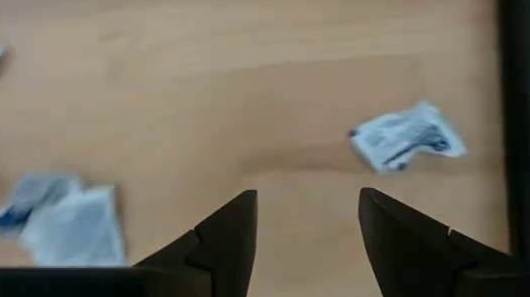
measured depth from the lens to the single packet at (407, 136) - 7.4 inches.
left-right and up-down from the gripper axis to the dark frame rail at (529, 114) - Right: 5.3 inches, up: 0.3 inches.
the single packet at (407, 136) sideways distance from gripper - Right: 2.6 inches.
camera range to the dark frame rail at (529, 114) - 7.2 inches.
